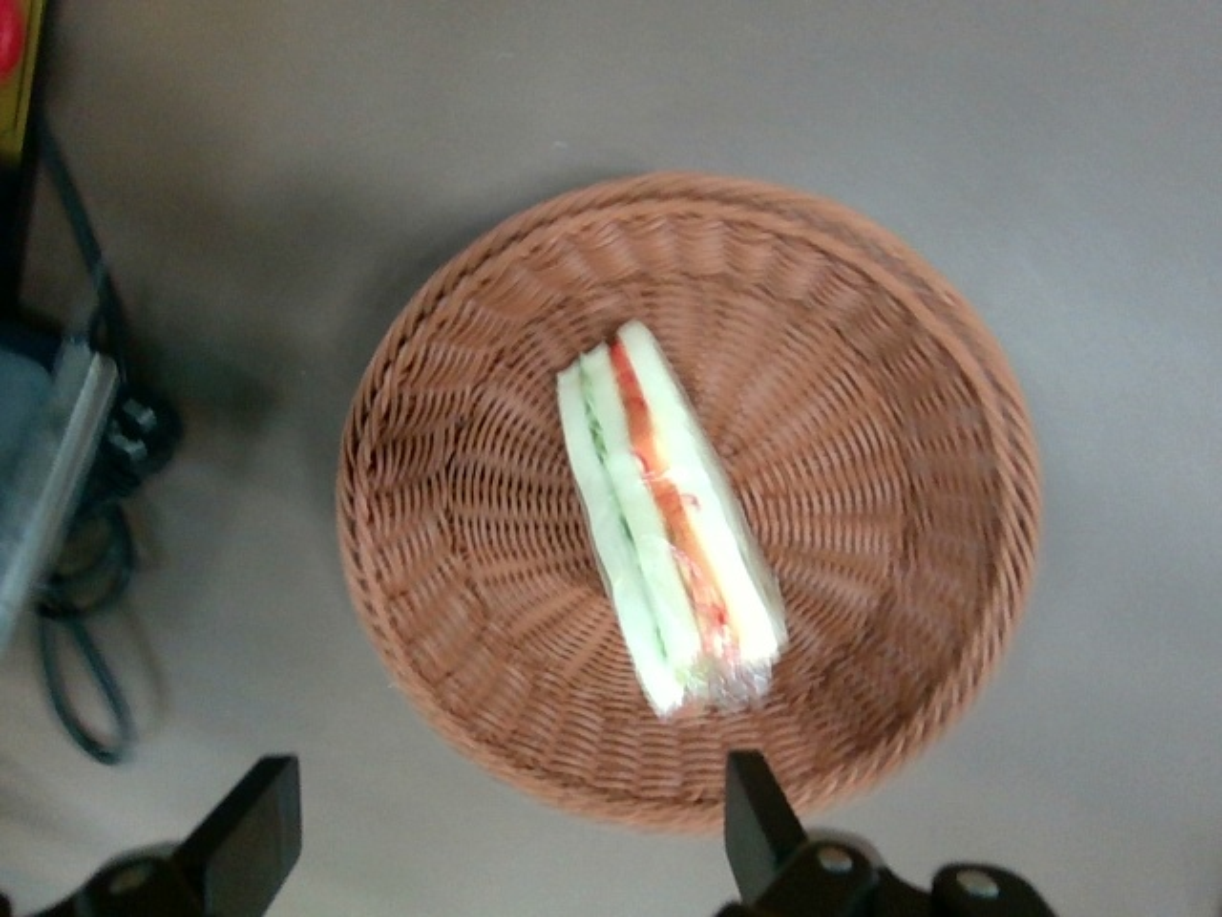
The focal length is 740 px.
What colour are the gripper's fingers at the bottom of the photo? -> Black
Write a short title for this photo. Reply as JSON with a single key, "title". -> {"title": "Lunch Seen From Above"}
The basket near (478, 554) — how wide is it in reality? (in cm) -> 29.0 centimetres
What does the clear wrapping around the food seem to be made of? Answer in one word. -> Plastic
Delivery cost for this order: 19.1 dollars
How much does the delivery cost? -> 19.1 dollars
depth from camera for the wrapped sandwich near (667, 539)
(in cm) -> 26.6 centimetres
